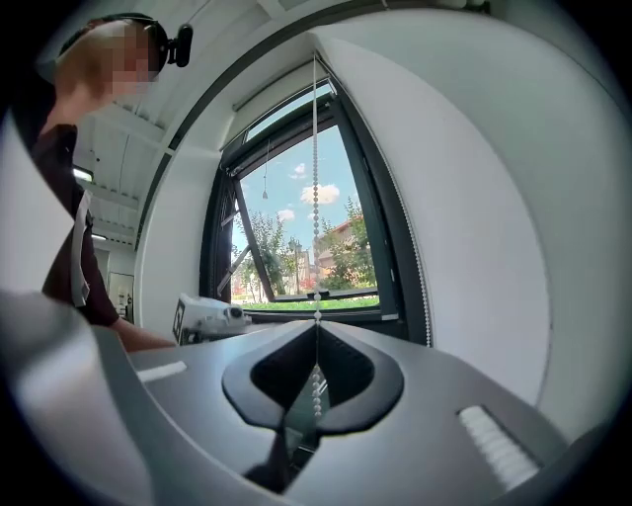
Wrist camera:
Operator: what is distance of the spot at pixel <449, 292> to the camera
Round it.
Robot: Around 19 centimetres
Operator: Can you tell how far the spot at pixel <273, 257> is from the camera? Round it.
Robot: Around 73 centimetres
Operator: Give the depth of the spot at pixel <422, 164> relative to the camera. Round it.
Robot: Around 24 centimetres
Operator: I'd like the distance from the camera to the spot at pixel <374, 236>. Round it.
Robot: Around 30 centimetres
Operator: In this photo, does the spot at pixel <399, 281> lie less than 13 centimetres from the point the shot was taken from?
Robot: No
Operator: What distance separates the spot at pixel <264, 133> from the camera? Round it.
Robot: Around 54 centimetres
